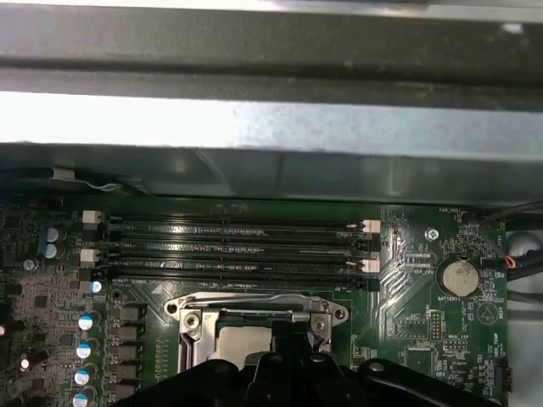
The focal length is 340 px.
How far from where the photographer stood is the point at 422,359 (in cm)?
18.7

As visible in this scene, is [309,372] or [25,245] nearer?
[309,372]

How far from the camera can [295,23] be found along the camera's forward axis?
4.4 cm

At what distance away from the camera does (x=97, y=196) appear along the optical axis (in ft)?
0.629

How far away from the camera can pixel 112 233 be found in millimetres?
183

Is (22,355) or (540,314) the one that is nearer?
(22,355)

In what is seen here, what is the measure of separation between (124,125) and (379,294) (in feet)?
0.580

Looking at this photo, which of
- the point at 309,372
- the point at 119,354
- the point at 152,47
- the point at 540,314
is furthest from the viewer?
the point at 540,314

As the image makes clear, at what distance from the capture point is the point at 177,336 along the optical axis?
0.186 meters

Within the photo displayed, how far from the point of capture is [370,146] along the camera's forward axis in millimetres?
45

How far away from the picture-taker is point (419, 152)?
0.045m

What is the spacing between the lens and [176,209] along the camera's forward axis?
0.191m

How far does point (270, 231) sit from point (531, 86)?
0.152m

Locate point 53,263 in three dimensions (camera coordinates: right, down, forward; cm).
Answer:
(-12.3, 3.2, 18.9)

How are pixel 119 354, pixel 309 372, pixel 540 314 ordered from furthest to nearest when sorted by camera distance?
pixel 540 314, pixel 119 354, pixel 309 372

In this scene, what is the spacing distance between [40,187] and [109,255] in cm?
5.0

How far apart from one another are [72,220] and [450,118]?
201mm

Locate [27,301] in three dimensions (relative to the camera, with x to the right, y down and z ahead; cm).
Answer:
(-13.6, 5.3, 18.7)

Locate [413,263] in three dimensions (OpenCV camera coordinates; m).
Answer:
(0.082, 0.032, 0.191)

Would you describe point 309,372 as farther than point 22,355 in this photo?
No

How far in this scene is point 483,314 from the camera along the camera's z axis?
0.621ft

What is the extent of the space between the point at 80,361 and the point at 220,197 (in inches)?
4.72

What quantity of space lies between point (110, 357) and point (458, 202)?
8.35 inches
